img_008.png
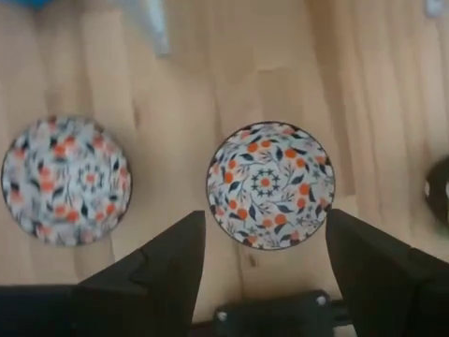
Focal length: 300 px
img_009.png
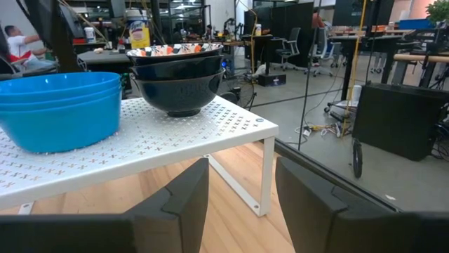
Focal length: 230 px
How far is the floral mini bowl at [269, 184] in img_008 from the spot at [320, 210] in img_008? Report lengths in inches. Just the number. 2.3
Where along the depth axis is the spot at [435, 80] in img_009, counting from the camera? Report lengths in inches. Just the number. 84.8
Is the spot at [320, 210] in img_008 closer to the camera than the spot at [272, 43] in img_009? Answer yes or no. Yes
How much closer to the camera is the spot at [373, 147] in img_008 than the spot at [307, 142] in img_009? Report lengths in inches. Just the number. 69.7
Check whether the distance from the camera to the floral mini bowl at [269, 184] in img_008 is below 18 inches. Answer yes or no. Yes
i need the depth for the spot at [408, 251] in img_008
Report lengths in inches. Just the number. 2.8
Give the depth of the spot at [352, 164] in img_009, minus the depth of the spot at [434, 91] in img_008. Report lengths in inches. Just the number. 55.9
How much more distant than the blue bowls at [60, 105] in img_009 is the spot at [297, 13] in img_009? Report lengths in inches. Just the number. 139.5
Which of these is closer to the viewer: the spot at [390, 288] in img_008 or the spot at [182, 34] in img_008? spot at [390, 288] in img_008
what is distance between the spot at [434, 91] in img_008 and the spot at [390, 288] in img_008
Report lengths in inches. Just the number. 13.6
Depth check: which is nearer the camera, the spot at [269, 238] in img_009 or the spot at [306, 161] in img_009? spot at [269, 238] in img_009
